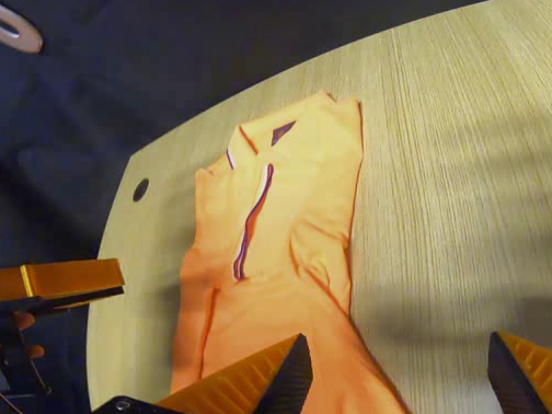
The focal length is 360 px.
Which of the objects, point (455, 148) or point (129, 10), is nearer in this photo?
point (455, 148)

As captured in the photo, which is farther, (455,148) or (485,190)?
(455,148)

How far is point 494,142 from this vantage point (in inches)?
9.85

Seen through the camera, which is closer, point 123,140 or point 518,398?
point 518,398

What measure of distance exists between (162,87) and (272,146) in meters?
0.304

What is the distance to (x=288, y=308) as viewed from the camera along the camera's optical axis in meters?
0.307

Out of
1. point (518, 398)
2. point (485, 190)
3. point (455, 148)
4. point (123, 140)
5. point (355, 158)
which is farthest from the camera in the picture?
point (123, 140)

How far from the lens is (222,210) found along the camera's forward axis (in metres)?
0.439

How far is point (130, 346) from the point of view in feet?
1.583

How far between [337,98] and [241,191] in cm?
17.7

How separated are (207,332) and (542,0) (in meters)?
0.608

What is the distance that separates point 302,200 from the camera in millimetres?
355

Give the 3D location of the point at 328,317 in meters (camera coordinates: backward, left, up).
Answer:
(-0.278, -0.039, -0.103)

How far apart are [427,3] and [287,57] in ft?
0.762

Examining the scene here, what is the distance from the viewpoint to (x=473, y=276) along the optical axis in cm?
21.4

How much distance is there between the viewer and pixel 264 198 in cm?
39.3

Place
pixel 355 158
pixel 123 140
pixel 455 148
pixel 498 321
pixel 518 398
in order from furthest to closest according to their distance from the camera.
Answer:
pixel 123 140
pixel 355 158
pixel 455 148
pixel 498 321
pixel 518 398

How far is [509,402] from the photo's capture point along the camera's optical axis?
86 mm

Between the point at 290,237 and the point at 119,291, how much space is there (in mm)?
180

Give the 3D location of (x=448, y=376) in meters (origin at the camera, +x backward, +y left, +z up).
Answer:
(-0.193, -0.107, -0.134)

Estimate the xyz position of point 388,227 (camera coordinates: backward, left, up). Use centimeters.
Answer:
(-28.3, -9.3, -2.0)

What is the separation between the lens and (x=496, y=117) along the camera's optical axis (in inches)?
10.20

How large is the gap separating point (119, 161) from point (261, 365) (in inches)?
32.90
